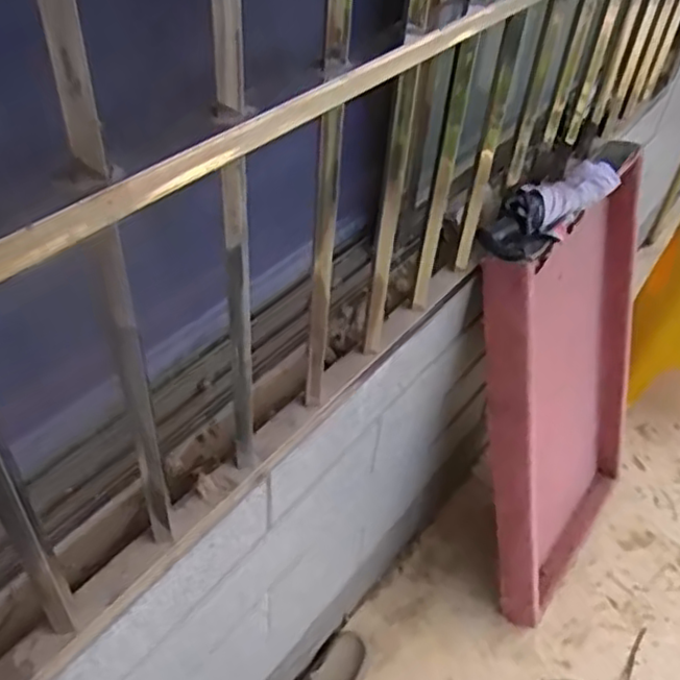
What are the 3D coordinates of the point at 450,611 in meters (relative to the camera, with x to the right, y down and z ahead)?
(0.248, 0.612, 1.561)

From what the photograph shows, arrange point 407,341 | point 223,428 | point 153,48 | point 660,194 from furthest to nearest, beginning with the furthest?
point 660,194
point 407,341
point 223,428
point 153,48

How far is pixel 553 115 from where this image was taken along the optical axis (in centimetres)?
108.3

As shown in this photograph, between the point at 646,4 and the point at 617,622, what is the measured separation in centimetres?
127.8

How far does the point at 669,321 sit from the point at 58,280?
158.8 cm

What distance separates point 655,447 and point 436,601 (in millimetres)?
809

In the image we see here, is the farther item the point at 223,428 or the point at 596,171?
the point at 596,171

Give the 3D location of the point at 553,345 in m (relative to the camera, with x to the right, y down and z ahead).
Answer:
(0.420, 0.011, 1.366)

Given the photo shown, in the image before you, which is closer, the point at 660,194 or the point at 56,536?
the point at 56,536

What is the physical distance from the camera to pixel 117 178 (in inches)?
16.92

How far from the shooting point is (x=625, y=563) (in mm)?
1661

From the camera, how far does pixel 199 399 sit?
2.771 feet

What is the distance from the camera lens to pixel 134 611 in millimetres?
699

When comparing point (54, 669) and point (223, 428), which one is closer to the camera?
point (54, 669)

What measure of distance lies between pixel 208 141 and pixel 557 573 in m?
1.47

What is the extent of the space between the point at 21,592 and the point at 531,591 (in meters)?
1.09

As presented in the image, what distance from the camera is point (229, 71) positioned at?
514 millimetres

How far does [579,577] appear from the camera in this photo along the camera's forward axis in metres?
1.63

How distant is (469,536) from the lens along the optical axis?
5.452ft

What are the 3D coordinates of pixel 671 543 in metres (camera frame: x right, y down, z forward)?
(0.818, 0.504, 1.712)

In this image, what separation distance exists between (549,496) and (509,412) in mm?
503

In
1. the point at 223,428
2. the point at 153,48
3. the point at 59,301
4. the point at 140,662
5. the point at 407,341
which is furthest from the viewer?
the point at 407,341

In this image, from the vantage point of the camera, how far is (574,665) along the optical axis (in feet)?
4.88
